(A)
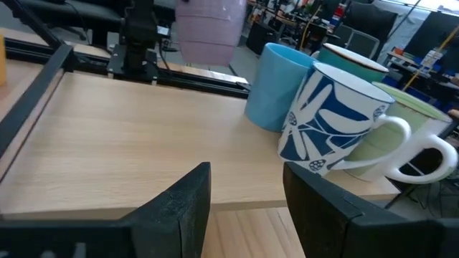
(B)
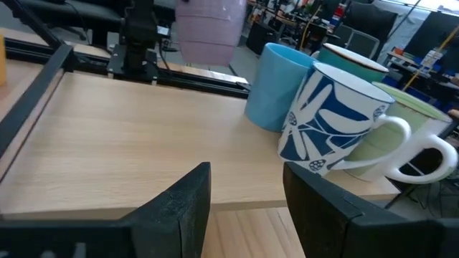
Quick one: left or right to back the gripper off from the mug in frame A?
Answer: Left
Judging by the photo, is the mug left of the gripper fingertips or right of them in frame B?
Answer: Right
